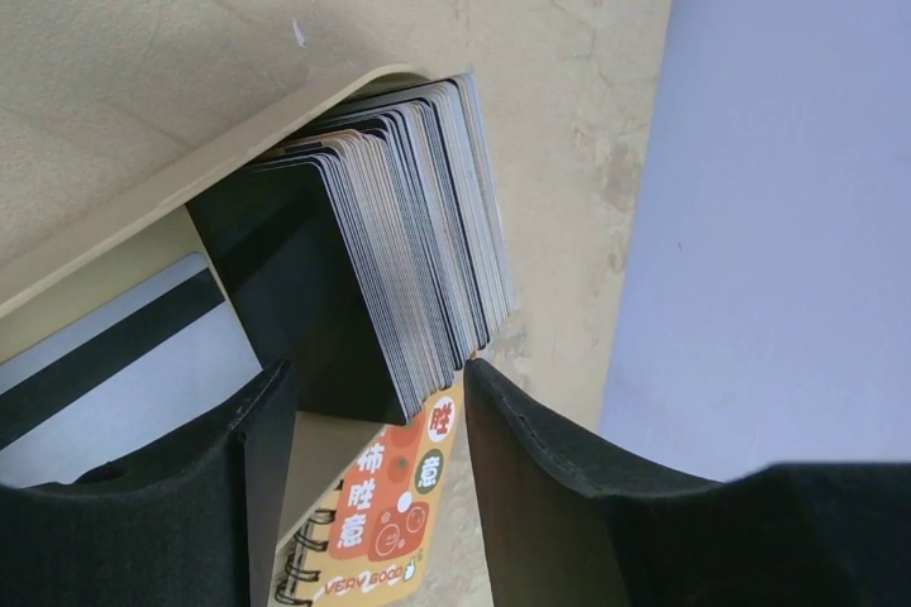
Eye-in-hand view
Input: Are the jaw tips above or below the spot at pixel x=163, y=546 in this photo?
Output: Above.
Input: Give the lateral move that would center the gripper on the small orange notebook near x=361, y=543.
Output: 0.8 centimetres left.
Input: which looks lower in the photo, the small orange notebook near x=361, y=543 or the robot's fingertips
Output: The small orange notebook near x=361, y=543.
